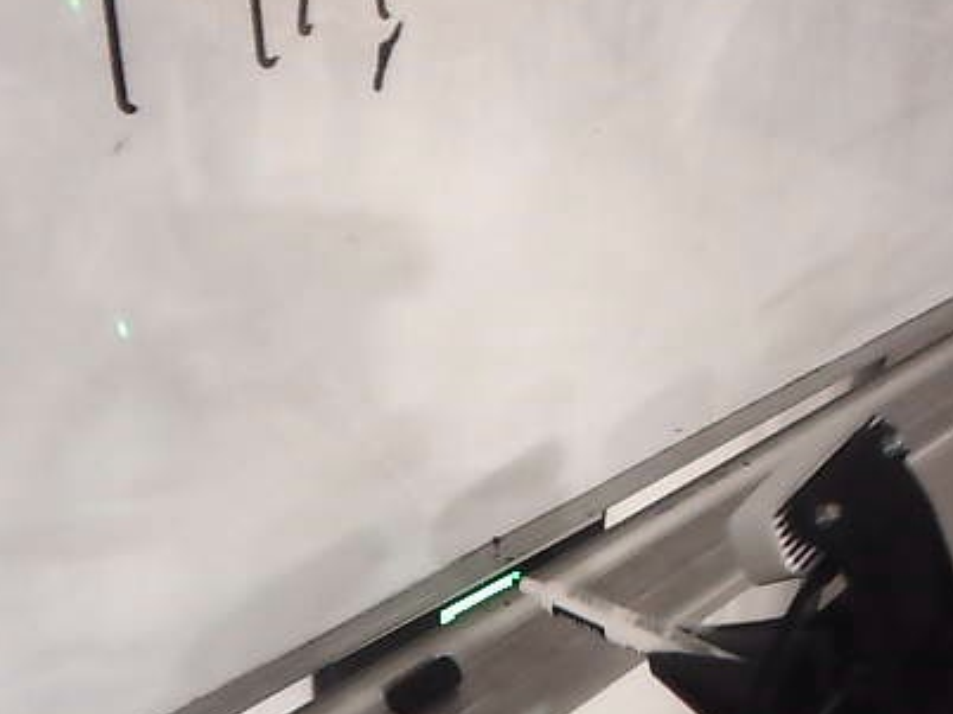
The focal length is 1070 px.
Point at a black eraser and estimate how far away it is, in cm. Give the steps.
Position in the image: (423, 686)
Opposite edges: (390, 707), (459, 665)
Size in the image = √((459 − 390)² + (707 − 665)²) = 81 px
Real size ≈ 3.7 cm
Distance = focal length × real size ÷ size in the image = 1070 × 3.7 ÷ 81 = 48.9 cm
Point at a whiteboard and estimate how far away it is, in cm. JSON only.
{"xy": [86, 399], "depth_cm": 31.7}
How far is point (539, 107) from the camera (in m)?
0.384
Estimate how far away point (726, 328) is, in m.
0.551
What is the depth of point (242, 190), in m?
0.319
